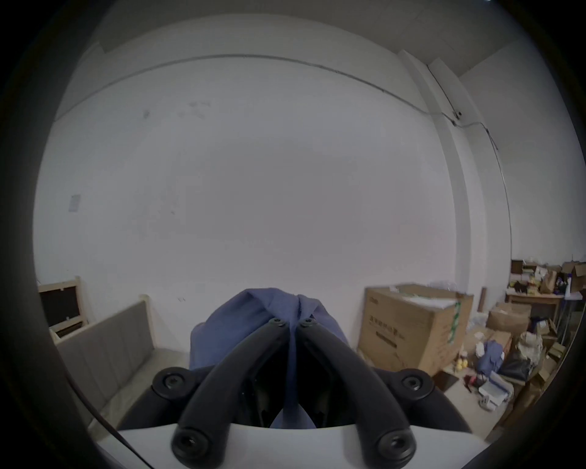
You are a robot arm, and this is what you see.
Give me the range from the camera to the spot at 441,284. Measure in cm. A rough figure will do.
133 centimeters
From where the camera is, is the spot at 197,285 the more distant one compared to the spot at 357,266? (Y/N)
N
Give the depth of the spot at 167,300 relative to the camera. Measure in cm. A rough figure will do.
87 centimeters
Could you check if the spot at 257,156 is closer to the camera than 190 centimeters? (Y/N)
Y
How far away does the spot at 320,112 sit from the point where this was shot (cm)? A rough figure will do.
115 centimeters
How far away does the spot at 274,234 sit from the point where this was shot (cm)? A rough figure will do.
103 centimeters
